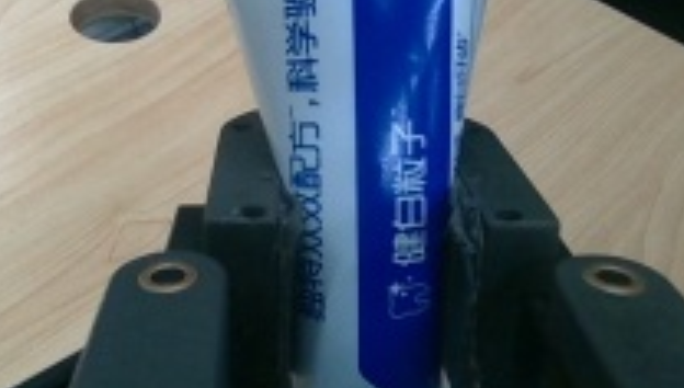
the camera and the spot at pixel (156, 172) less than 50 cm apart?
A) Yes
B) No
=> A)
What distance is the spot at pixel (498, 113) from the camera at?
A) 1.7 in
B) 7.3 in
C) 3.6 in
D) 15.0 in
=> D)
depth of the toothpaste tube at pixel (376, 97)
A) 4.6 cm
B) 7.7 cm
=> B)
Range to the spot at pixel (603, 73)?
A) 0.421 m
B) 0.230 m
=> A)
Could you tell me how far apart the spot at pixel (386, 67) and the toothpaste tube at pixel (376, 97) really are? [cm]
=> 0.3 cm
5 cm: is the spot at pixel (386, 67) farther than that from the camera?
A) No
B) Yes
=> B)
